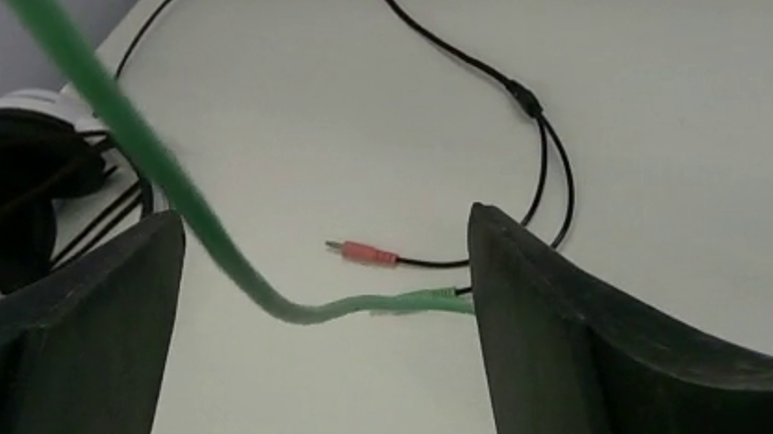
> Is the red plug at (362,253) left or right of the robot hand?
right
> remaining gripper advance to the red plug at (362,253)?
0.125 m
